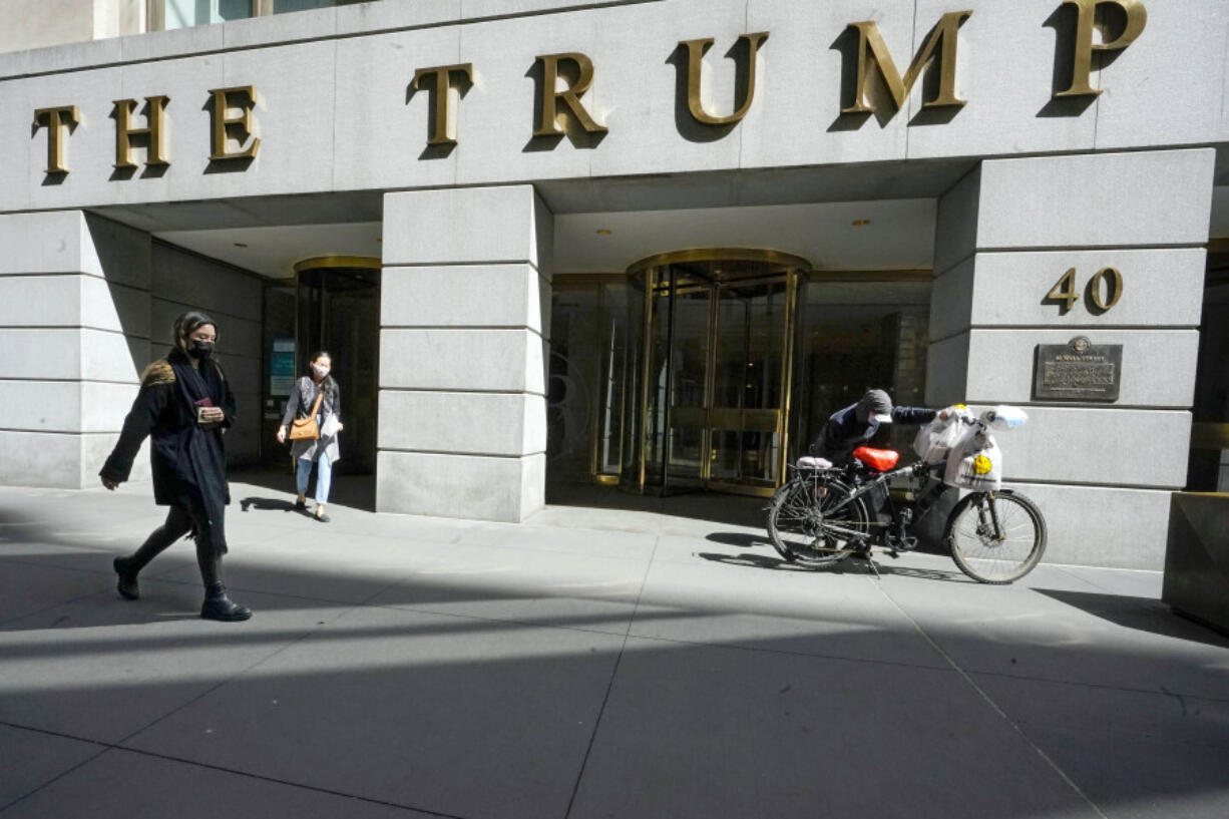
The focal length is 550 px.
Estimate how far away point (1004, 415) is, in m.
4.000
